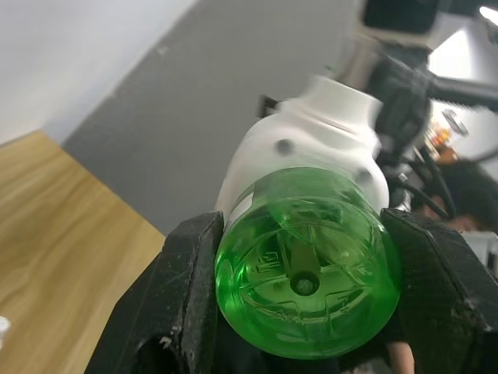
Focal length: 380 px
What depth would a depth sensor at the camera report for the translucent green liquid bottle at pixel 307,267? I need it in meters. Somewhere near 0.089 metres.
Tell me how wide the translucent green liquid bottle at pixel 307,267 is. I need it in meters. 0.042 metres
